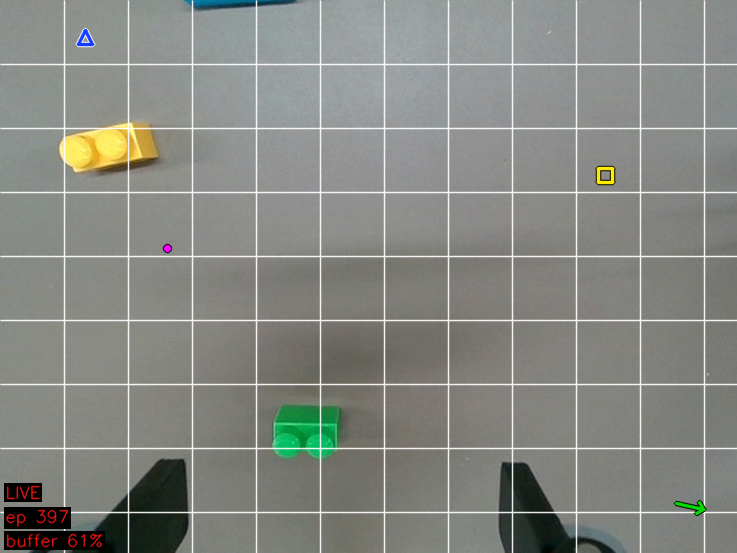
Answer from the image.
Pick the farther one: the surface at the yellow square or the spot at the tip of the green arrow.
The spot at the tip of the green arrow.
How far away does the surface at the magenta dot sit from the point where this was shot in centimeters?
53cm.
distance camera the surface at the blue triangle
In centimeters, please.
48cm.
